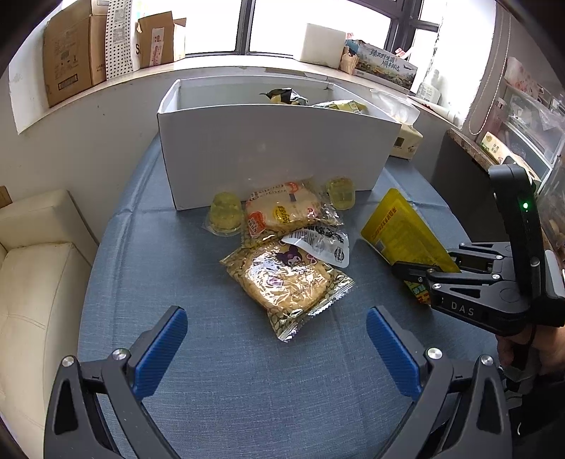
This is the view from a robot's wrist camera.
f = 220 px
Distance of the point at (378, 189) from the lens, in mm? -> 319mm, roughly.
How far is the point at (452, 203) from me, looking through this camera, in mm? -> The point at (452, 203) sits about 801mm away.
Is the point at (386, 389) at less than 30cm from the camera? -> yes
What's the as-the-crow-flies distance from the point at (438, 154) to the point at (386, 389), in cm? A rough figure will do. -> roughly 78cm
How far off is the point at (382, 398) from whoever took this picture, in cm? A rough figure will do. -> That's 14cm.
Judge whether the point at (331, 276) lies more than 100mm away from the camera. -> yes
